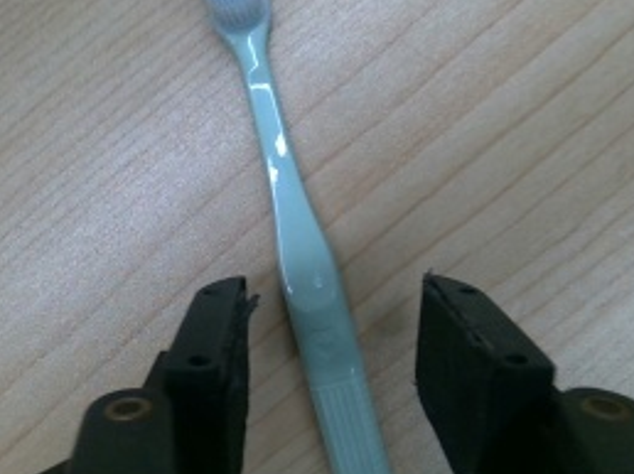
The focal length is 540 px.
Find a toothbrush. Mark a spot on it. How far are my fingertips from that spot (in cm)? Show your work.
Where the fingertips would meet: pixel (325, 325), depth: about 11.4 cm
Toothbrush: pixel (313, 295), depth: about 11.8 cm
Ahead = object depth - fingertip depth = 11.8 - 11.4 = 0.4 cm
Right of the fingertips: about -0.2 cm
Down from the fingertips: about -0.6 cm
Distance = sqrt(ahead^2 + right^2 + down^2) = sqrt(0.4^2 + (-0.2)^2 + (-0.6)^2) = 0.7 cm
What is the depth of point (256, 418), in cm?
12.6
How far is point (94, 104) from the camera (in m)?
0.12
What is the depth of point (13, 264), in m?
0.12
